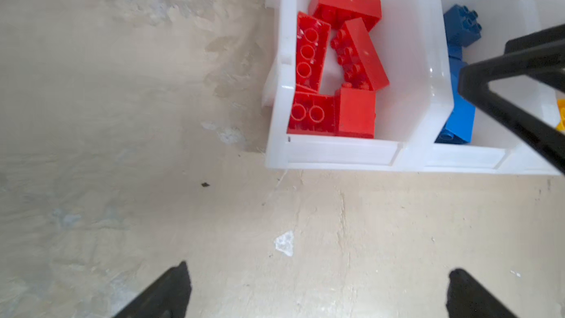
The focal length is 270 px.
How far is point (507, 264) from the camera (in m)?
0.288
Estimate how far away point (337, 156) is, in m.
0.208
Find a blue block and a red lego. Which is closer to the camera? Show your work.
Blue block: at (461, 27), depth: about 28.9 cm
Red lego: at (336, 5), depth: about 24.5 cm
Compare the depths: 24.5 < 28.9
Answer: red lego
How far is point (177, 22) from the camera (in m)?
0.228
